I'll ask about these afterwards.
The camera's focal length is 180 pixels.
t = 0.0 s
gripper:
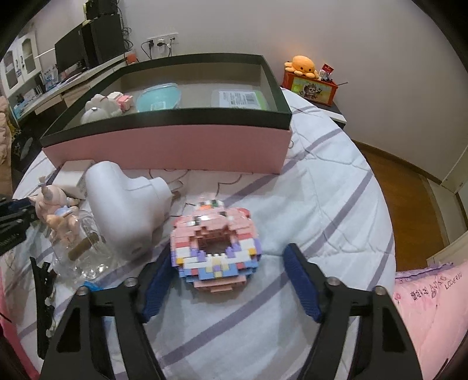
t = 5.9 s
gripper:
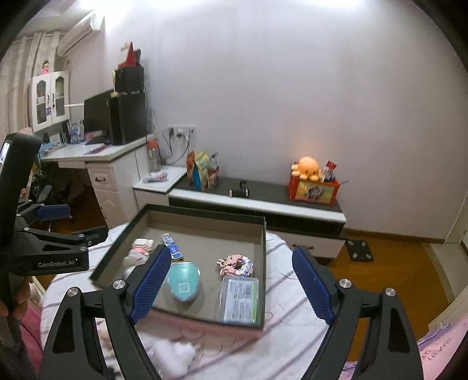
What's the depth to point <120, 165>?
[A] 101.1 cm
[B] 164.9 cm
[A]

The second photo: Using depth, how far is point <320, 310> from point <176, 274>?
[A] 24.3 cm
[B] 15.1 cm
[A]

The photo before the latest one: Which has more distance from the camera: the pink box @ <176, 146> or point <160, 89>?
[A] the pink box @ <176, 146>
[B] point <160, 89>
[B]

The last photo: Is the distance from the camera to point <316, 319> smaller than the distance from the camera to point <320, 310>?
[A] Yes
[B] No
[B]

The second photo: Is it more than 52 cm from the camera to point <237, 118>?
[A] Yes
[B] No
[A]

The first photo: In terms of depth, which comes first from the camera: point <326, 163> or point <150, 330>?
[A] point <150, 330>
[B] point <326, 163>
[A]

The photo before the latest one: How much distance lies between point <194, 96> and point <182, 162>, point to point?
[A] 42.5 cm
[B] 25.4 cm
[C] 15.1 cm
[C]

